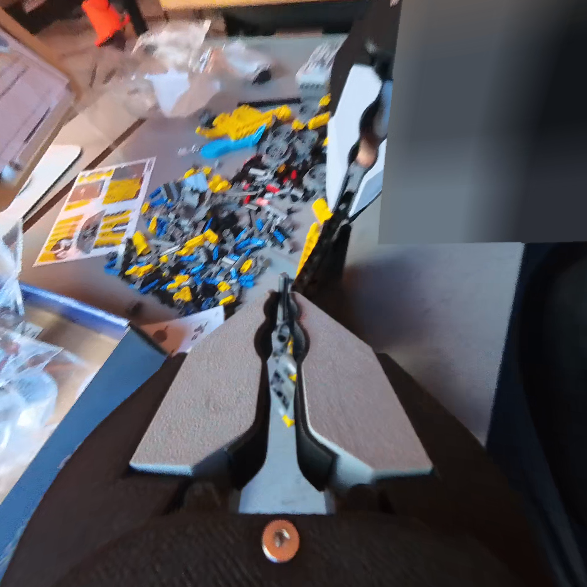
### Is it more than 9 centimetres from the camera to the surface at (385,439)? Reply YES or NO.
NO

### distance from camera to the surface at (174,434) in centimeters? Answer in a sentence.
It's about 6.7 centimetres away.

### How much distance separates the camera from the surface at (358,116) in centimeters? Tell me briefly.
22.8 centimetres.

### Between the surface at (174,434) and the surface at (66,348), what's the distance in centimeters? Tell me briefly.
30.4 centimetres

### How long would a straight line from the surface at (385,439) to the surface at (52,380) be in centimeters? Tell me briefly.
28.7 centimetres or so.

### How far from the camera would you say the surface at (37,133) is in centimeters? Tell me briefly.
Estimated at 41.4 centimetres.

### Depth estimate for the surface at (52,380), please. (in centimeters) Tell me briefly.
24.6 centimetres, roughly.

